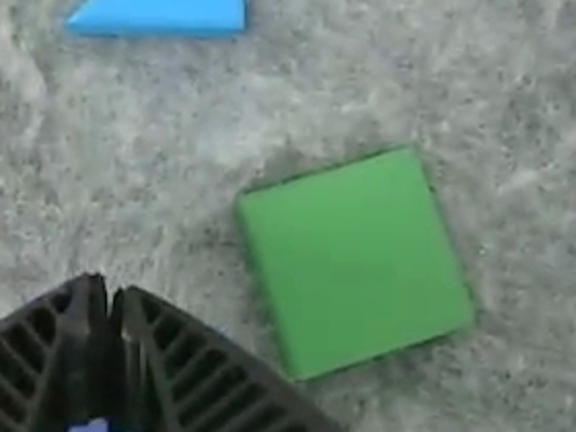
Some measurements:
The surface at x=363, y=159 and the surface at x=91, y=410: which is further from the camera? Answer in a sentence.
Ranking the surface at x=363, y=159 and the surface at x=91, y=410 by depth, the farther comes out as the surface at x=363, y=159.
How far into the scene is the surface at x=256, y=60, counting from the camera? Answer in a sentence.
The photo places the surface at x=256, y=60 at a depth of 18.3 centimeters.
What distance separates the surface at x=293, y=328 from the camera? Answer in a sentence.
The surface at x=293, y=328 appears at a camera distance of 17.2 centimeters.
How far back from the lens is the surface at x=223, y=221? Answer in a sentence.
From the lens, the surface at x=223, y=221 is about 17.9 centimeters away.
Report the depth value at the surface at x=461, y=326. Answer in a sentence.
The z-distance from the camera to the surface at x=461, y=326 is 17.8 centimeters.
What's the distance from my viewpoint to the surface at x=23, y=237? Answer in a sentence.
Relative to the camera, the surface at x=23, y=237 sits at a depth of 17.1 centimeters.
